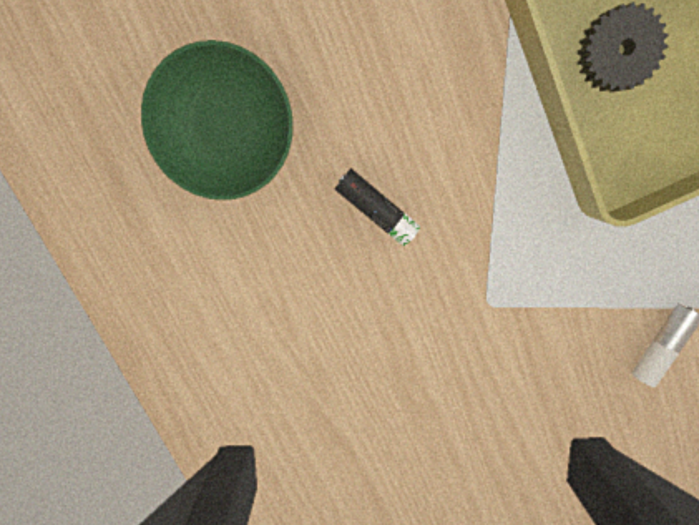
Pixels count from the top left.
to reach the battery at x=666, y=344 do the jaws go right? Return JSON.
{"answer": true}
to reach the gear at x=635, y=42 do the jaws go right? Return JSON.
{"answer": true}
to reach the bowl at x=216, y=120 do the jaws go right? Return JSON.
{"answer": false}
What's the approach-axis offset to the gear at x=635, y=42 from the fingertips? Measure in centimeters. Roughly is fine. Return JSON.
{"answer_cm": 29}
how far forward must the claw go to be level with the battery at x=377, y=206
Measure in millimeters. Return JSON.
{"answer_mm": 298}
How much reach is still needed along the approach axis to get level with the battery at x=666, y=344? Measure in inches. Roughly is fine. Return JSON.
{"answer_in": 12}
